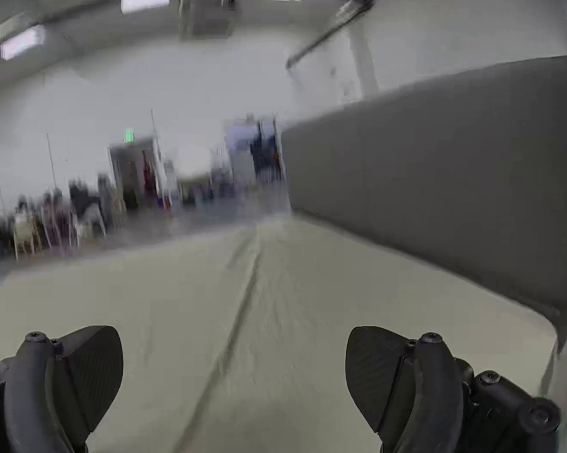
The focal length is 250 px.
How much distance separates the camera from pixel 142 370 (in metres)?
0.393

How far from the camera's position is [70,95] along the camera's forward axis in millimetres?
4548

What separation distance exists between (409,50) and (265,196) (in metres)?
5.902

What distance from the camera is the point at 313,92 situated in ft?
24.659

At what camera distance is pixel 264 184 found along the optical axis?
790.2 centimetres

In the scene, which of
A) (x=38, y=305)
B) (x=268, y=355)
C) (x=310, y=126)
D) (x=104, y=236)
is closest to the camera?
(x=268, y=355)

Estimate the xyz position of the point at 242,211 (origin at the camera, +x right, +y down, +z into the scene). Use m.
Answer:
(-0.813, -0.299, 4.805)

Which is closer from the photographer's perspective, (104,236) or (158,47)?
(104,236)

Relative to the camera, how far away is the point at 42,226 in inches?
140.49

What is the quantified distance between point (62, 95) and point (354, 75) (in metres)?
9.100

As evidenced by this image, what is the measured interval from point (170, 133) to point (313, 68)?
17.289 feet

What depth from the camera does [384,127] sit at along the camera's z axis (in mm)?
688

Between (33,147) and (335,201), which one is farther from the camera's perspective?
(33,147)

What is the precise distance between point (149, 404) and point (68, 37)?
26.216 ft

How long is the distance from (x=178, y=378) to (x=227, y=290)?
34.7cm

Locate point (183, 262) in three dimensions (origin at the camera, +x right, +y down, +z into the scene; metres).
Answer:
(-0.420, 0.159, 0.974)

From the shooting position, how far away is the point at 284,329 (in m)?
0.521

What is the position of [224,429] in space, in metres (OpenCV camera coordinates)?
(-0.071, 0.309, 0.283)

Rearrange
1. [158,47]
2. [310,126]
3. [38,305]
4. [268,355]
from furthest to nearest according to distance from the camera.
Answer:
[158,47] → [310,126] → [38,305] → [268,355]

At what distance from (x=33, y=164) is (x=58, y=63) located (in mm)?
3363

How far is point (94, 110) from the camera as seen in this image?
16.486 ft

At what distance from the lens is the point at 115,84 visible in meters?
5.102
